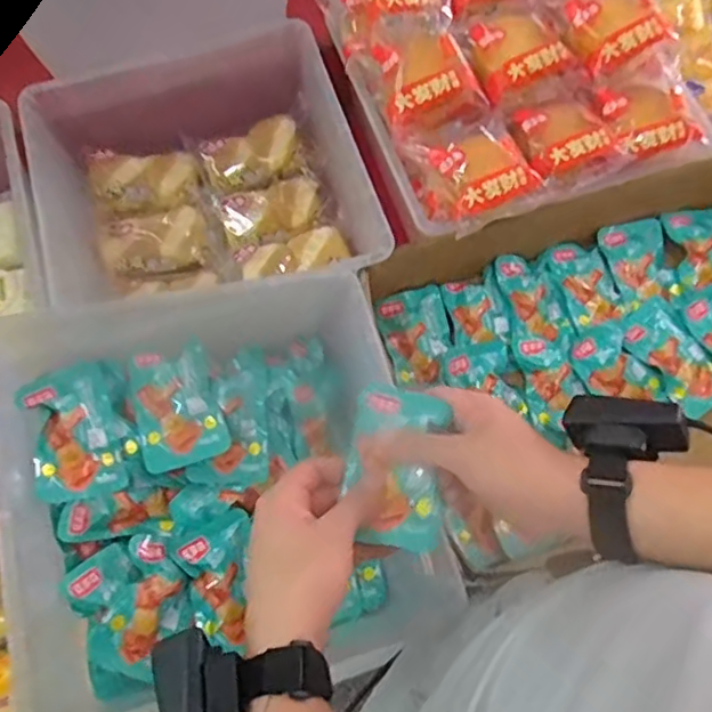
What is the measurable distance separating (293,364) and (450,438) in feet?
0.676

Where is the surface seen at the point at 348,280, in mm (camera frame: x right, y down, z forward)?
(-6, -67, 598)

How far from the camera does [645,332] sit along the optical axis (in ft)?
2.099

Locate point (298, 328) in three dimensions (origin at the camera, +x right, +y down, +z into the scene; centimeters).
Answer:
(-5.3, -2.6, 62.3)

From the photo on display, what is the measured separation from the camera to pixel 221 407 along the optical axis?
0.573m

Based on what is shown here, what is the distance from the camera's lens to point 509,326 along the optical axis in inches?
25.63

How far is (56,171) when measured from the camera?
672 mm

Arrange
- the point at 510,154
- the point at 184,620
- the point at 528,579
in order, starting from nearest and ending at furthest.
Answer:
the point at 528,579
the point at 184,620
the point at 510,154

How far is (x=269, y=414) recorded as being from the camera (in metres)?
0.591

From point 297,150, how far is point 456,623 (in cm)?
50.5

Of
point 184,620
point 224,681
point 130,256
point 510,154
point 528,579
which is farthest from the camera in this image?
point 130,256

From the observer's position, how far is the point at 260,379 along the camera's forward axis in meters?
0.592

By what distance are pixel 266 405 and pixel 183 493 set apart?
0.330 feet

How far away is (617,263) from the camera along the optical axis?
2.187 feet

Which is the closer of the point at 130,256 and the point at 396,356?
the point at 396,356

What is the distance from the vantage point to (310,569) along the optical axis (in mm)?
396

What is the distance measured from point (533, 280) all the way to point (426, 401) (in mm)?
243

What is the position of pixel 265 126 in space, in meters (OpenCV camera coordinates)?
(-0.099, -0.250, 0.741)

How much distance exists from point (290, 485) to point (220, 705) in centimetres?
13.9

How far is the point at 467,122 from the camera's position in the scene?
616mm

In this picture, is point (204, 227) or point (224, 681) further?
point (204, 227)

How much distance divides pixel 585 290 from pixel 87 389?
46.0 cm

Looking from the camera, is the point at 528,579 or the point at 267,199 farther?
the point at 267,199
